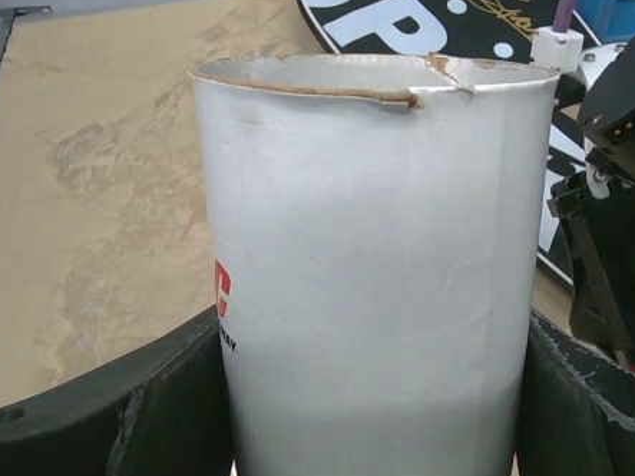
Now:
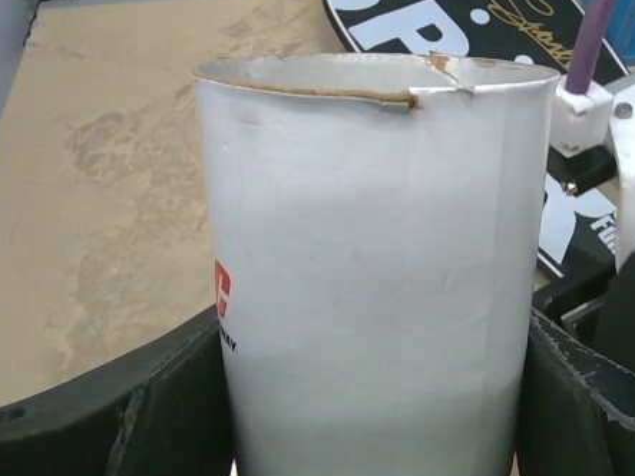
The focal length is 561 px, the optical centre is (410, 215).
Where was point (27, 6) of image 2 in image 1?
[2, 22]
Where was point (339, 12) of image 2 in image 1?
[313, 9]
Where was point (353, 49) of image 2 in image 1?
[330, 47]
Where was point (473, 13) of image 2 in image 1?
[450, 3]
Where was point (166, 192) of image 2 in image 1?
[150, 202]
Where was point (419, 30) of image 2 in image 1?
[395, 24]
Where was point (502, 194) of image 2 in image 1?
moved
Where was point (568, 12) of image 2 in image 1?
out of view
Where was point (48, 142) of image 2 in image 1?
[28, 158]
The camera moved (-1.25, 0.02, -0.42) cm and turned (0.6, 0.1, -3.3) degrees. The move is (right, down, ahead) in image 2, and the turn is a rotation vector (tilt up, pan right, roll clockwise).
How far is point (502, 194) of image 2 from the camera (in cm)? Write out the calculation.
In image 1: it moved, so can't triangulate
Depth by eye: about 8.3 cm
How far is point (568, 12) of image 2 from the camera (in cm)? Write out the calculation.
In image 1: out of view, so can't triangulate
Depth by eye: about 55.1 cm
